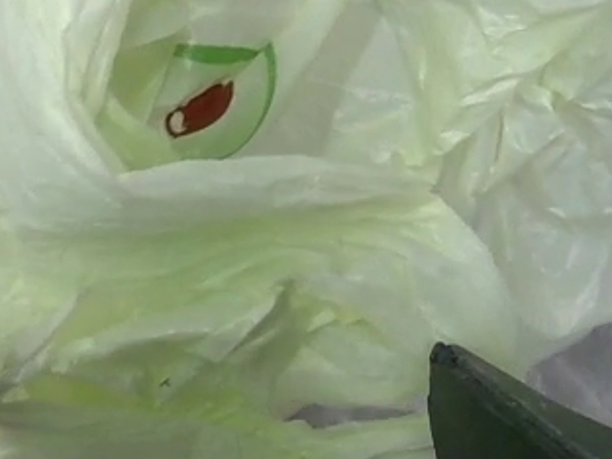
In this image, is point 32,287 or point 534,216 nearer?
point 32,287

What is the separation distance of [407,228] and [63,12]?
77 millimetres

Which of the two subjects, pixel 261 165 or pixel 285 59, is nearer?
pixel 261 165

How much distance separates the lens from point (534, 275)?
22.9cm

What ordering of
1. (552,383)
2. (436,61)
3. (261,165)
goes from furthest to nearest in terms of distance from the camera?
(552,383), (436,61), (261,165)

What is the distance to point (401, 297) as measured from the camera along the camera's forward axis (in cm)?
15.4

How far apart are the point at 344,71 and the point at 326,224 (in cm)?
8.2

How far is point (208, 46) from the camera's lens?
0.194 meters

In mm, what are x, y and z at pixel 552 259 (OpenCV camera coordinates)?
(71, 9, 230)

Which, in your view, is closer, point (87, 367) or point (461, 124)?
point (87, 367)

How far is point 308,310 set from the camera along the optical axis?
15.5 cm

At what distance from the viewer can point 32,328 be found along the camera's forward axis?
142 millimetres

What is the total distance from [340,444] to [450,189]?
3.29 inches

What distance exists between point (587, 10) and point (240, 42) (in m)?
0.093

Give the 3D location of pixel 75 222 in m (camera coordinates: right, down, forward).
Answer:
(-0.042, -0.001, 0.138)

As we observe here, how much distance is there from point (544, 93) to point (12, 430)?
0.530 feet

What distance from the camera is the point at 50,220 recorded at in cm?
13.8

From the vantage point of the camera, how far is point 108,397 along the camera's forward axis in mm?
147

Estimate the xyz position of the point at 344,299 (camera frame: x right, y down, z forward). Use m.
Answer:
(0.007, 0.014, 0.153)

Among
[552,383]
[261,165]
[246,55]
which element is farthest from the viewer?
[552,383]

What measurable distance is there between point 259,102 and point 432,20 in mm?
59

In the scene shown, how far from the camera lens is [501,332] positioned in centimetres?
15.7

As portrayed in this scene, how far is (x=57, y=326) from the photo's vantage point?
142mm
